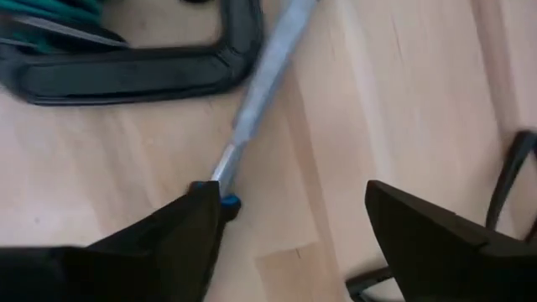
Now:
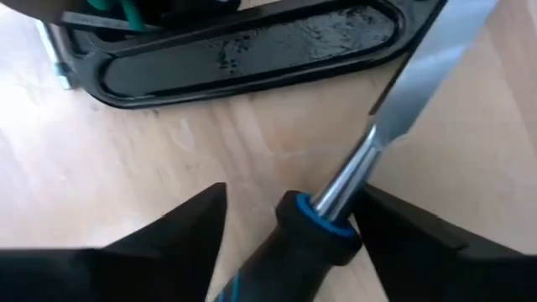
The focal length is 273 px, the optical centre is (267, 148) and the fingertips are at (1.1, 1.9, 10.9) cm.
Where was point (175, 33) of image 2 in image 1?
[78, 57]
